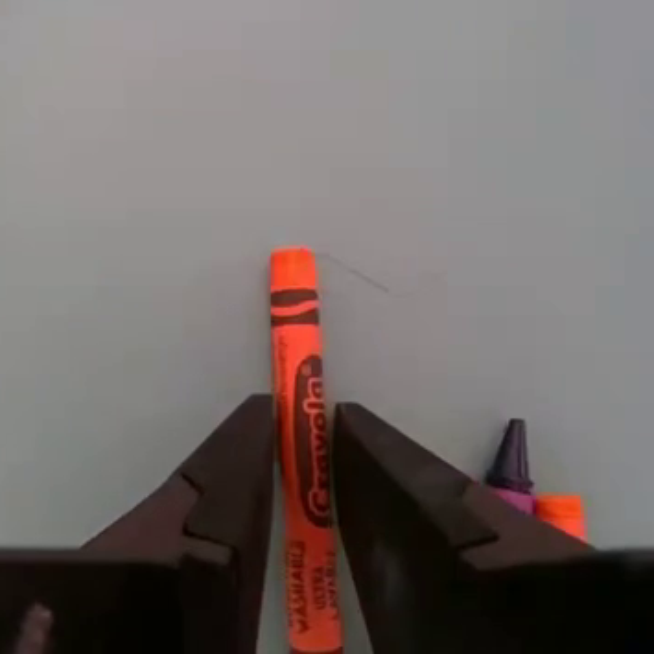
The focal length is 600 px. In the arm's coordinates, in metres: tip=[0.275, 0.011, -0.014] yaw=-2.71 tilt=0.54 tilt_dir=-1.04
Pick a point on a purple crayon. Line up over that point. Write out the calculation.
Purple crayon: at (509, 479)
Spot straight below the gripper: (307, 427)
Error right in the picture ≈ 0.034 m
Error up in the picture ≈ -0.009 m
Picture right, in the arm's axes = (cos(yaw), sin(yaw)) = (cos(-2.71), sin(-2.71)) = (-0.908, -0.418)
Picture up, in the arm's axes = (-sin(yaw), cos(yaw)) = (0.418, -0.908)
Move = error right × picture right + error up × picture up = 0.034 × (-0.908, -0.418) + (-0.009) × (0.418, -0.908) = (-0.035, -0.006) m
Goal = tip + move = (0.275, 0.011) + (-0.035, -0.006) = (0.240, 0.005) m
Distance to move = √((-0.035)² + (-0.006)²) = 0.036 m
Lined up before the move (within 0.02 m)? 0.036 ≥ 0.02, so no
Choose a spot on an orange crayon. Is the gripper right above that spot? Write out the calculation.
Orange crayon: at (312, 607)
Spot straight below the gripper: (307, 427)
Error right in the picture ≈ 0.000 m
Error up in the picture ≈ -0.029 m
Picture right, in the arm's axes = (cos(yaw), sin(yaw)) = (cos(-2.71), sin(-2.71)) = (-0.908, -0.418)
Picture up, in the arm's axes = (-sin(yaw), cos(yaw)) = (0.418, -0.908)
Move = error right × picture right + error up × picture up = 0.000 × (-0.908, -0.418) + (-0.029) × (0.418, -0.908) = (-0.012, 0.026) m
Goal = tip + move = (0.275, 0.011) + (-0.012, 0.026) = (0.263, 0.037) m
Distance to move = √((-0.012)² + 0.026²) = 0.029 m
Lined up (within 0.02 m)? 0.029 ≥ 0.02, so no
